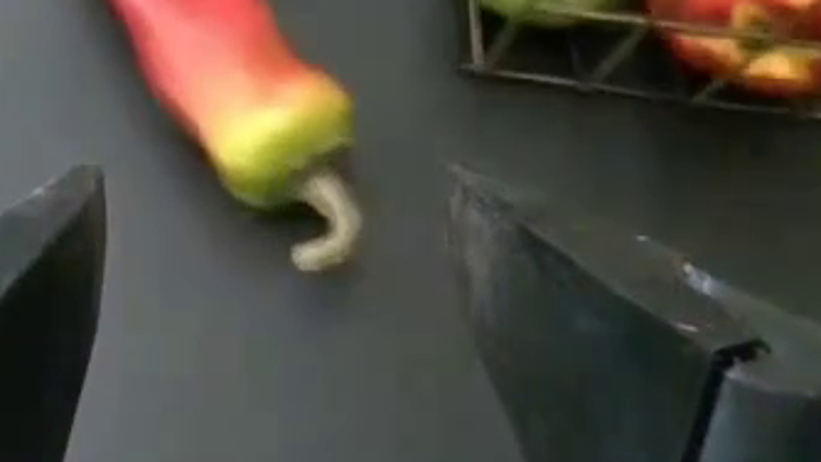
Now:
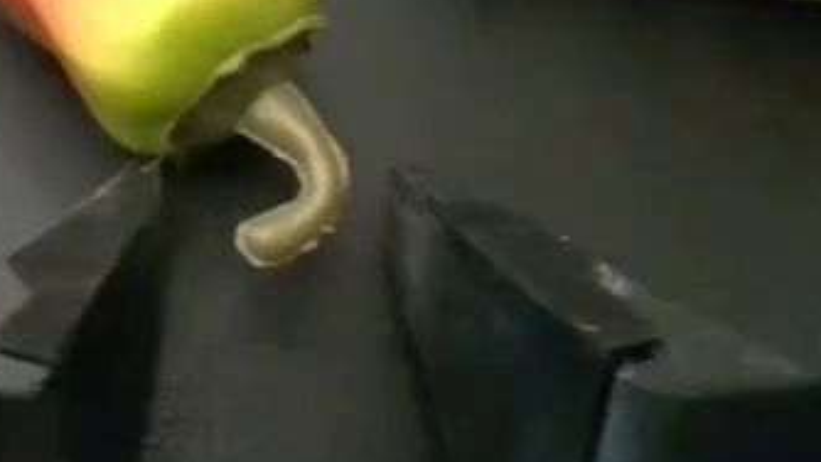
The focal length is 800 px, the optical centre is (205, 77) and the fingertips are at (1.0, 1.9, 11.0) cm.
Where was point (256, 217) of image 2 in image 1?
[302, 243]
